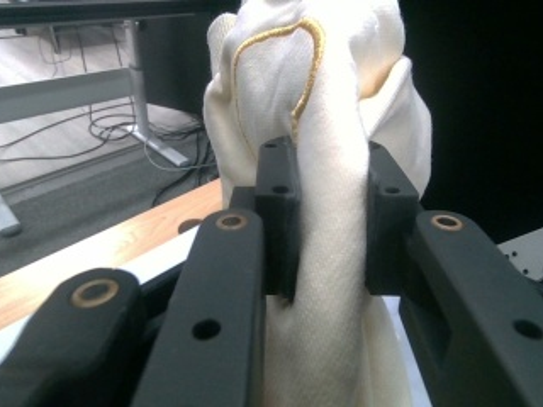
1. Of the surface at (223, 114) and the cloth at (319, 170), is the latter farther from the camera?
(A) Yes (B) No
B
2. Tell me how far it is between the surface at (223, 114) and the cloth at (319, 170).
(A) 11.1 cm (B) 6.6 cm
B
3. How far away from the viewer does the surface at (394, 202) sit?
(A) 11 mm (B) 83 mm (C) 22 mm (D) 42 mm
B
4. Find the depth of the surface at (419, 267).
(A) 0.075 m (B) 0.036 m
A
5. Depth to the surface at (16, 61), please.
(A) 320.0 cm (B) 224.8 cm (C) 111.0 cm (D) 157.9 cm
B
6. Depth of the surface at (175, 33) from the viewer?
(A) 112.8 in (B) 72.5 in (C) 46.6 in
B
